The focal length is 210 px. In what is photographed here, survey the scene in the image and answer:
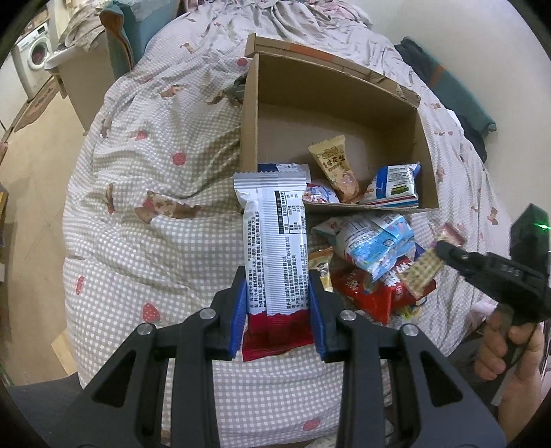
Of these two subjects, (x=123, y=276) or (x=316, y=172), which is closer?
(x=123, y=276)

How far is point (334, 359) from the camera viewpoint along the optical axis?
6.3 centimetres

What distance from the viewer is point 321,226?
0.840 feet

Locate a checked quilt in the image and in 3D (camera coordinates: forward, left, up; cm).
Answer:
(155, 207), at (21.4, 13.8, 1.6)

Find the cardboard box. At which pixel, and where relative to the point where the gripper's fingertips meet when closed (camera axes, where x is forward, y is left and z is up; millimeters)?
[331, 103], offset (164, -87, 222)

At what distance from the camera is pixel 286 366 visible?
0.644ft

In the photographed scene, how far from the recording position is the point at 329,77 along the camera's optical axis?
0.23 metres

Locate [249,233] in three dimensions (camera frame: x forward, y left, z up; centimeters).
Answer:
(10.9, 1.4, -0.7)

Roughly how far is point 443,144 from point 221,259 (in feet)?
2.21

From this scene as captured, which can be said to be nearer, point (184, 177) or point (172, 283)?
point (172, 283)

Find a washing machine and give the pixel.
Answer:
[33, 62]

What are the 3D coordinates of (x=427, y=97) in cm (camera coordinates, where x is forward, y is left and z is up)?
(59.2, -61.5, 50.6)

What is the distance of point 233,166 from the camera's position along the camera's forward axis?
27.6 cm

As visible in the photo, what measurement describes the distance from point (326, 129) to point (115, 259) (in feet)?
1.18

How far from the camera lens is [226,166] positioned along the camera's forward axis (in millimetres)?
272

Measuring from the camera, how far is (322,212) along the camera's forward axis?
24.7cm

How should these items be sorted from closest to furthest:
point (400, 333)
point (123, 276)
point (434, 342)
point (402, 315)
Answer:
point (400, 333)
point (123, 276)
point (402, 315)
point (434, 342)

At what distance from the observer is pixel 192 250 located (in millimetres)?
207

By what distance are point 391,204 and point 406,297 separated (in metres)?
0.13

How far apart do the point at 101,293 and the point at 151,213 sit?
0.11 meters
